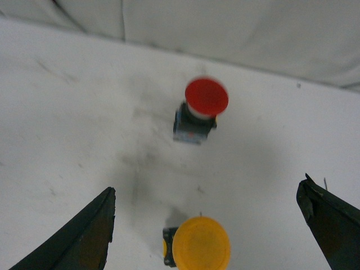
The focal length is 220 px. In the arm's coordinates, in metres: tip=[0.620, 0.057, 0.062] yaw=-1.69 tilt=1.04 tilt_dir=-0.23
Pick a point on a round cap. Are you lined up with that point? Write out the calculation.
Round cap: at (201, 243)
Spot straight below the gripper: (161, 224)
Error right in the image ≈ 0.017 m
Error up in the image ≈ -0.020 m
Image right, in the arm's axes = (cos(yaw), sin(yaw)) = (cos(-1.69), sin(-1.69)) = (-0.119, -0.993)
Image up, in the arm's axes = (-sin(yaw), cos(yaw)) = (0.993, -0.119)
Move = error right × image right + error up × image up = 0.017 × (-0.119, -0.993) + (-0.020) × (0.993, -0.119) = (-0.022, -0.015) m
Goal = tip + move = (0.620, 0.057) + (-0.022, -0.015) = (0.598, 0.042) m
Distance to move = √((-0.022)² + (-0.015)²) = 0.027 m
Lined up (within 0.02 m)? 0.027 ≥ 0.02, so no
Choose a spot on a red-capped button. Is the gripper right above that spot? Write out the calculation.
Red-capped button: at (206, 97)
Spot straight below the gripper: (161, 224)
Error right in the image ≈ 0.022 m
Error up in the image ≈ 0.089 m
Image right, in the arm's axes = (cos(yaw), sin(yaw)) = (cos(-1.69), sin(-1.69)) = (-0.119, -0.993)
Image up, in the arm's axes = (-sin(yaw), cos(yaw)) = (0.993, -0.119)
Move = error right × image right + error up × image up = 0.022 × (-0.119, -0.993) + 0.089 × (0.993, -0.119) = (0.086, -0.032) m
Goal = tip + move = (0.620, 0.057) + (0.086, -0.032) = (0.706, 0.025) m
Distance to move = √(0.086² + (-0.032)²) = 0.092 m
Lined up (within 0.02 m)? 0.092 ≥ 0.02, so no
